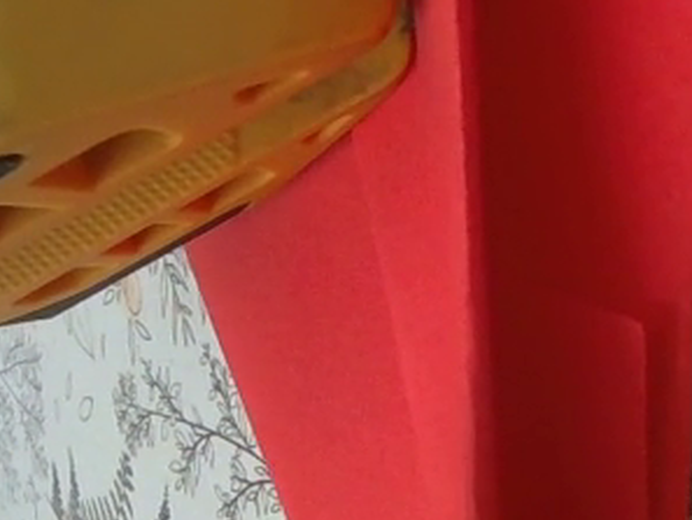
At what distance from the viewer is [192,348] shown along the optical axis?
170 millimetres

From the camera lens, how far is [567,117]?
0.081m

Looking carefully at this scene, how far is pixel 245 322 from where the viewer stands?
0.466ft

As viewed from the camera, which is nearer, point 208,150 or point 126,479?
point 208,150

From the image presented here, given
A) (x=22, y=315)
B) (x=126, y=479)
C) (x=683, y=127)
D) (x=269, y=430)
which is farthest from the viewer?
(x=126, y=479)

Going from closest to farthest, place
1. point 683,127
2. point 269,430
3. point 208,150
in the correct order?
point 683,127 → point 208,150 → point 269,430

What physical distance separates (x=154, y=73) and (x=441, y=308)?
0.145 ft

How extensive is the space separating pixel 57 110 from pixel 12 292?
47 mm

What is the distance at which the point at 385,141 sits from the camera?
104 mm

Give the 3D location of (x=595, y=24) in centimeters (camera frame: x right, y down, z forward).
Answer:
(2.1, -2.0, 7.8)

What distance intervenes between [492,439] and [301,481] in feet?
0.165

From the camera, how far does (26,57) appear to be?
65mm

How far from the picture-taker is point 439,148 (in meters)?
0.097

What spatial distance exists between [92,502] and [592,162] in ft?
0.620

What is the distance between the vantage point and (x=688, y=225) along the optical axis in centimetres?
7.3

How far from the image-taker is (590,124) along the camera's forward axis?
0.079 meters

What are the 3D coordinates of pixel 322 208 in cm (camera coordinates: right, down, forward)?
(-0.3, -0.6, 12.0)

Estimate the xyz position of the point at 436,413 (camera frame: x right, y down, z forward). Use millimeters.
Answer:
(11, 18, 105)

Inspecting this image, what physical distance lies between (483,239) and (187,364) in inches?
3.76

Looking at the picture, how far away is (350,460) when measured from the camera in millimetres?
122

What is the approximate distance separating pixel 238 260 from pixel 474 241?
0.193ft

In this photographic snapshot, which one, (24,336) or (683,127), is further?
(24,336)

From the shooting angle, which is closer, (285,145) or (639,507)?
(639,507)
